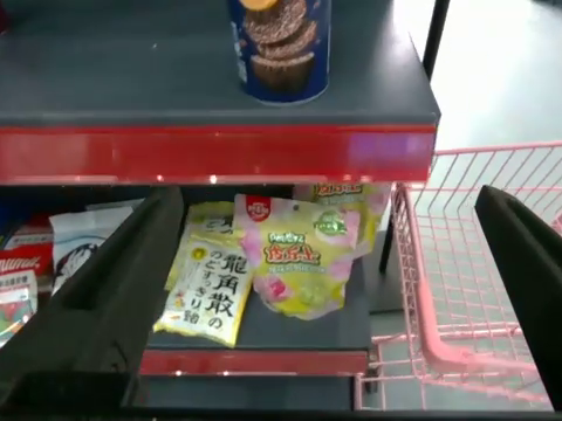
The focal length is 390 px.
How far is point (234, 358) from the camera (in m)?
0.581
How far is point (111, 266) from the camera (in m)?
0.089
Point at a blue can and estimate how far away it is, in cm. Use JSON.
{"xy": [280, 27], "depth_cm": 22.4}
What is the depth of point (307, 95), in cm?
26.0
